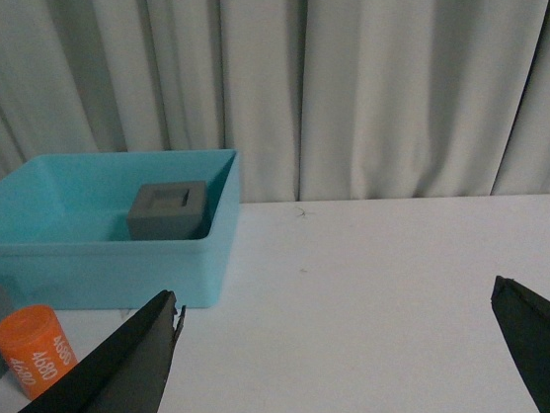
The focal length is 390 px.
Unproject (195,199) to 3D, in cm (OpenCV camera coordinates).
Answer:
(-10.4, -1.0, 51.7)

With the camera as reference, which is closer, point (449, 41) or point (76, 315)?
point (76, 315)

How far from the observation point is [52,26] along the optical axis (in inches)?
20.99

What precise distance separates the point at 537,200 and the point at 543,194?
0.091 ft

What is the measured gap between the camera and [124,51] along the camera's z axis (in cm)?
53.0

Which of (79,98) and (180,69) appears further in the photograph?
(79,98)

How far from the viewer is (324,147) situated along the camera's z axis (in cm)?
60.3

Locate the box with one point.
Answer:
(100, 261)

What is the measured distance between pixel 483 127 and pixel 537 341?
580 mm

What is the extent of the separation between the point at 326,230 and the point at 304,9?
30.9 centimetres

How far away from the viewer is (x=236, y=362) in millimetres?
399

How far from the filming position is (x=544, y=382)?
8.2 centimetres

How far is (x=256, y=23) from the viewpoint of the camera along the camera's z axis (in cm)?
50.7

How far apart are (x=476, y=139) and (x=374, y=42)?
227 millimetres

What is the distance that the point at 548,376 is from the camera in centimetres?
8.1

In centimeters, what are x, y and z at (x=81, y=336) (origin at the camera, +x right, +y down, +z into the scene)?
(-21.4, 14.4, 43.9)

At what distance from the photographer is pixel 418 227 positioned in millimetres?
589

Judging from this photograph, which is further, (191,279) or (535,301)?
(191,279)
